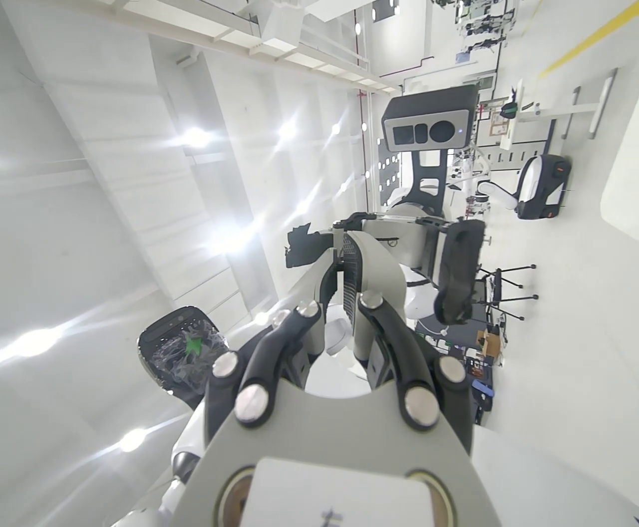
In this image, the depth of the spot at x=594, y=172 is roughly 1.65 m.
In this image, the depth of the spot at x=83, y=425 is roughly 2.69 m.
Relative to the camera, the spot at x=135, y=199 sits at a depth of 2.69 m.
The distance from the camera to the spot at x=448, y=68 is 5.67 m.
Measured from the camera, the spot at x=585, y=362 is 1.45 m away.
The camera is separated from the spot at x=137, y=133 by 2.61 m.
The spot at x=169, y=129 lies at roughly 2.94 m from the camera.
